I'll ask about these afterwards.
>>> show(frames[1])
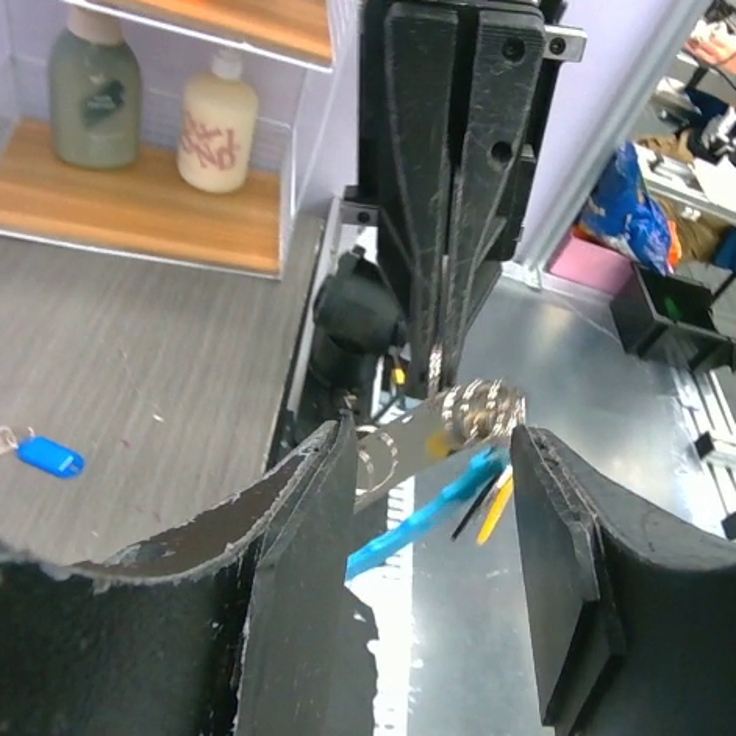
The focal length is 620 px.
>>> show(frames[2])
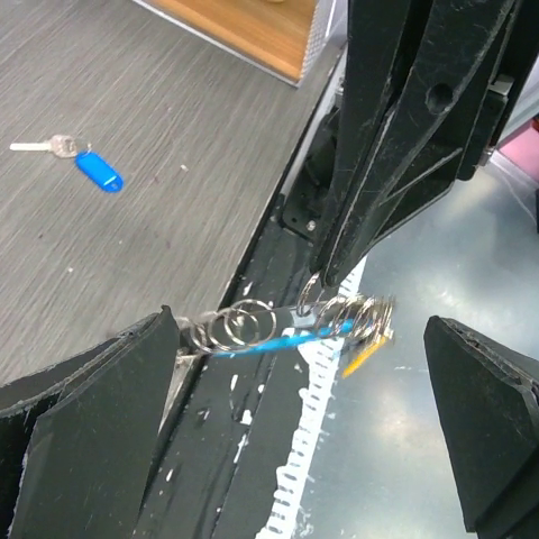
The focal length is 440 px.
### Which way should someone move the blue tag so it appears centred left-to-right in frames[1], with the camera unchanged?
Right

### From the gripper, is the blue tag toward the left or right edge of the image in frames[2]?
Left

